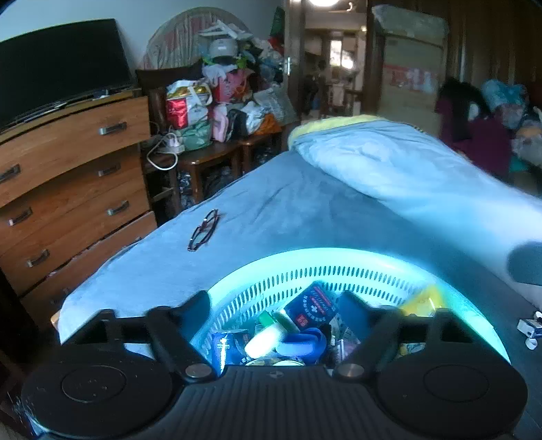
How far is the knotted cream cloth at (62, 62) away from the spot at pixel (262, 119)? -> knotted cream cloth not visible
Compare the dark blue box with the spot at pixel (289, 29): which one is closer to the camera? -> the dark blue box
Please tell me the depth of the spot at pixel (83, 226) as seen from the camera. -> approximately 91.6 centimetres
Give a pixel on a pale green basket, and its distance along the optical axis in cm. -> (357, 259), 35.9 centimetres
